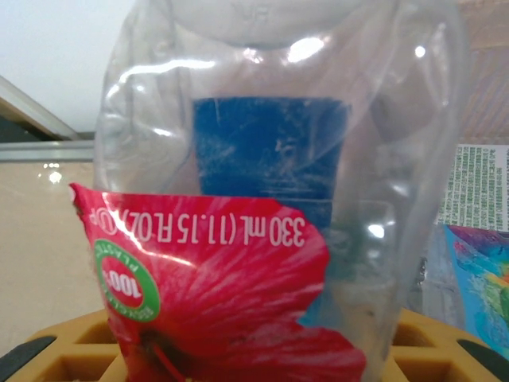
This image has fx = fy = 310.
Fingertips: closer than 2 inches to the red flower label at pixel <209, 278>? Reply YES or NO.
NO.
